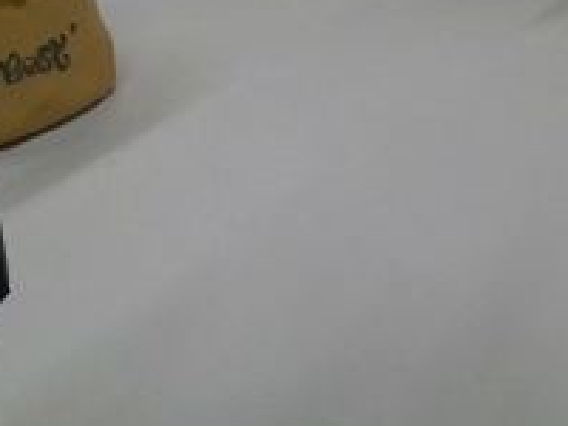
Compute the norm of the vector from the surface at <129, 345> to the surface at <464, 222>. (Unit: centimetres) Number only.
11
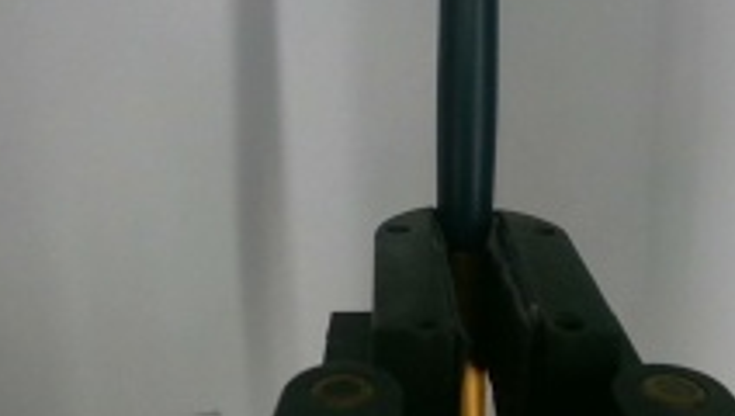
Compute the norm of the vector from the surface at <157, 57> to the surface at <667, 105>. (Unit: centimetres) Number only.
11
